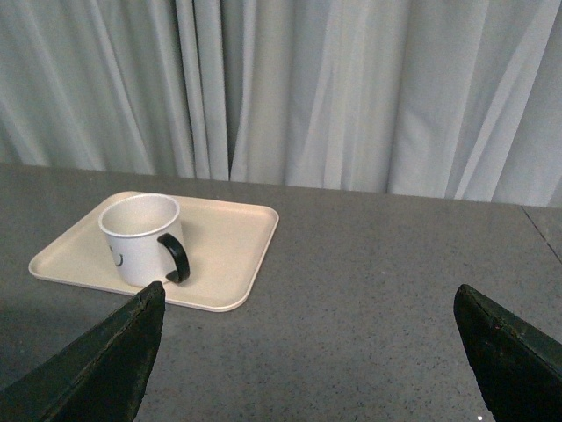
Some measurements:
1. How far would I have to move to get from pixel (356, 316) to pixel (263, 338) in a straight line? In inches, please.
Just about 4.3 inches.
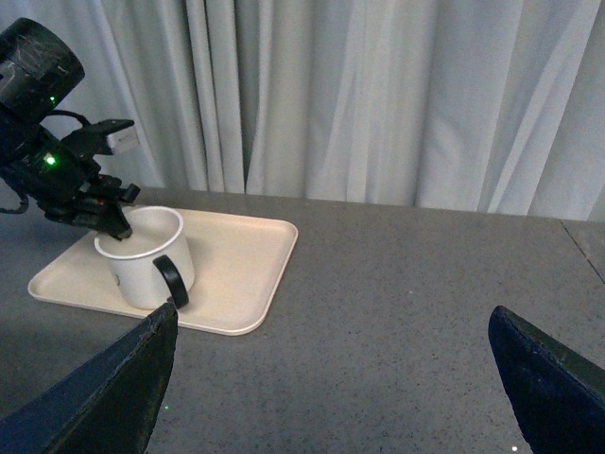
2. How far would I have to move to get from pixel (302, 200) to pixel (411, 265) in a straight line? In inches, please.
Just about 9.6 inches.
